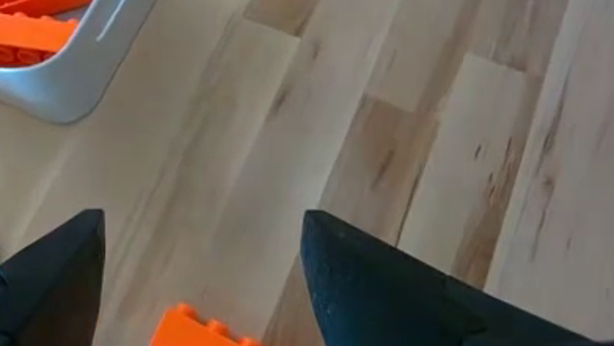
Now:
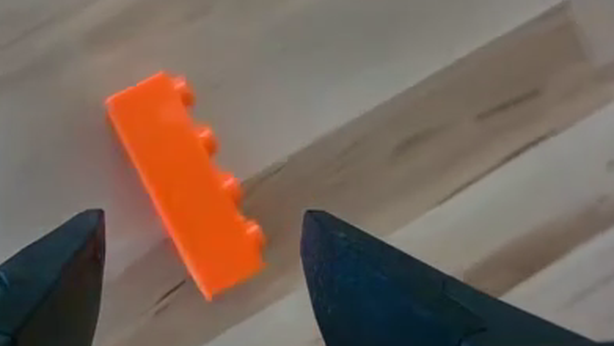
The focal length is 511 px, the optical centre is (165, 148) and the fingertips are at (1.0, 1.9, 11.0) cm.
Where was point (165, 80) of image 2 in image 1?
[173, 310]
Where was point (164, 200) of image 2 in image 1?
out of view
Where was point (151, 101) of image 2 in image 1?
[172, 328]
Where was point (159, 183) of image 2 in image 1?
out of view
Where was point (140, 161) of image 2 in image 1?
out of view
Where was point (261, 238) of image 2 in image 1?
out of view
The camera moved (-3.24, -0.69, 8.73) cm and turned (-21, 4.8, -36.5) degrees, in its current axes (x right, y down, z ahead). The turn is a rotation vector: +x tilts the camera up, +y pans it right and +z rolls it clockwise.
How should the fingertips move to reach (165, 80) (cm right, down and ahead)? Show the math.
Same point in image 1: (173, 310)
Lens distortion: small
With the camera's turn undone = (173, 310) rotated by (21, -4.8, 36.5) degrees = (95, 91)
Parallax in x = 95 - 165 = -70 px
Pixels from centre = 95 - 165 = -70 px
Depth = (focal length · move right - pixels from centre · move ahead) / parallax = (511 · (-3.24) - (-70) · 8.73) / (-70) = (-1655.64 - (-611.1)) / (-70) = -1044.54 / (-70) = 14.9 cm
Right of the camera = (x - centre x) · depth / focal length = (165 - 165) · 14.9 / 511 = 0.0 cm
Down from the camera = (y - centre y) · depth / focal length = (80 - 148) · 14.9 / 511 = -2.0 cm
From the fingertips = (right, down, depth) - fingertips = (0.0, -2.0, 14.9) - (1.0, 1.9, 11.0) = (-1.0, -3.9, 3.9) cm
Between the fingers? no
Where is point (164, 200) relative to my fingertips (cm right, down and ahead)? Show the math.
Same point in image 1: out of view, so can't triangulate
Depth by eye ≈ 14.5 cm
Right of the camera = (x - centre x) · depth / focal length = (164 - 165) · 14.5 / 511 = 0.0 cm
Down from the camera = (y - centre y) · depth / focal length = (200 - 148) · 14.5 / 511 = 1.5 cm
From the fingertips = (right, down, depth) - fingertips = (0.0, 1.5, 14.5) - (1.0, 1.9, 11.0) = (-1.0, -0.4, 3.5) cm
Between the fingers? no
